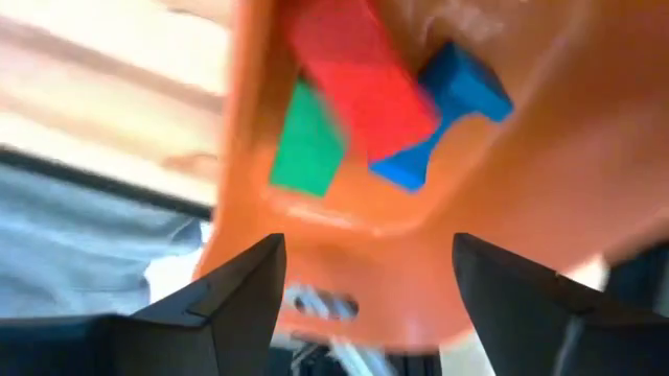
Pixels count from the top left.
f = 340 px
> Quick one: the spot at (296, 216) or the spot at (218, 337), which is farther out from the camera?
spot at (296, 216)
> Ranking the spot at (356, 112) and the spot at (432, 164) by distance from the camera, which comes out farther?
spot at (432, 164)
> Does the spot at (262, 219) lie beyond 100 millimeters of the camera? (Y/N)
Y
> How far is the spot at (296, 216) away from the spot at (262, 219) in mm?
22
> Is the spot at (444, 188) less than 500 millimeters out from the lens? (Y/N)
Y
